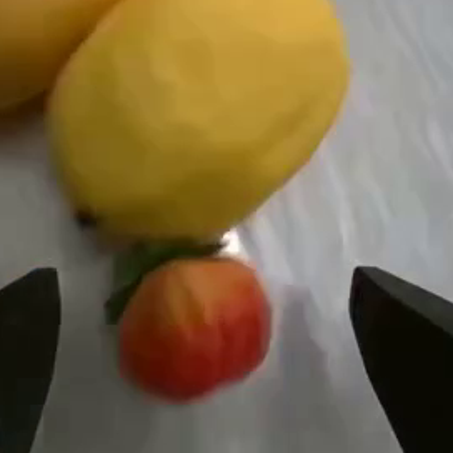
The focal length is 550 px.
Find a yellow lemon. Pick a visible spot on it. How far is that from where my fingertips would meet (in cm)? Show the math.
Where the fingertips would meet: pixel (207, 295), depth ≈ 10.9 cm
Yellow lemon: pixel (195, 99), depth ≈ 9.1 cm
Ahead = object depth - fingertip depth = 9.1 - 10.9 = -1.8 cm
Right of the fingertips ≈ -0.4 cm
Down from the fingertips ≈ -3.6 cm
Distance = sqrt(ahead^2 + right^2 + down^2) = sqrt((-1.8)^2 + (-0.4)^2 + (-3.6)^2) = 4.0 cm
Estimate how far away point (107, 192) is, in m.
0.098
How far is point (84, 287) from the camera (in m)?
0.128
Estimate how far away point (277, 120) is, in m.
0.096
